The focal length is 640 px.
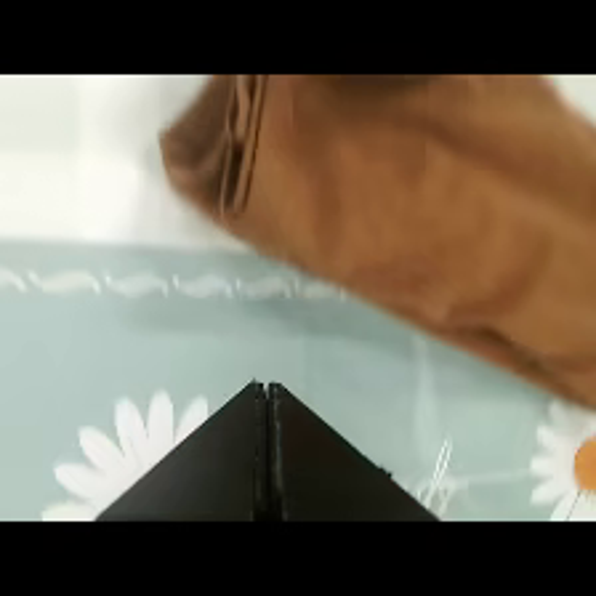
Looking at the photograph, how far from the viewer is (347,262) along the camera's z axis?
35.0 centimetres

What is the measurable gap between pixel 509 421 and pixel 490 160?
0.170m

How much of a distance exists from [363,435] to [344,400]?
2.5 cm

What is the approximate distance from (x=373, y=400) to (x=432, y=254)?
0.303ft

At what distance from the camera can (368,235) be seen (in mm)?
349

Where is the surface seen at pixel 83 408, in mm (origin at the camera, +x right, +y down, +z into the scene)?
(-95, 49, 313)

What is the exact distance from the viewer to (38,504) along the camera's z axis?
304 mm

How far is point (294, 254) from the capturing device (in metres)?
0.345

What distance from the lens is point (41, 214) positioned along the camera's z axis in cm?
30.1

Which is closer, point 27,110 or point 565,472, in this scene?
point 27,110

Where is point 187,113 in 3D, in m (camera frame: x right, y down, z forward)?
(-0.046, -0.100, 0.326)

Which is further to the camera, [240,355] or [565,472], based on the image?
[565,472]

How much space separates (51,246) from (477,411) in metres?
0.276

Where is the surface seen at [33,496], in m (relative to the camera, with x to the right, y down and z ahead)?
(-0.116, 0.089, 0.303)

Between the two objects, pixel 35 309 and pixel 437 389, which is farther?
pixel 437 389

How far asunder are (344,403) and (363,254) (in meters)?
0.088

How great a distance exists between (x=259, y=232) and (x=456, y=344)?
14.9 centimetres

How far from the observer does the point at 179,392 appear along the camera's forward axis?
33.1 centimetres

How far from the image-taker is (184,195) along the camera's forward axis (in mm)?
328

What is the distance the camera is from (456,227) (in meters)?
0.370

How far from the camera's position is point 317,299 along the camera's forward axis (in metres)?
0.363
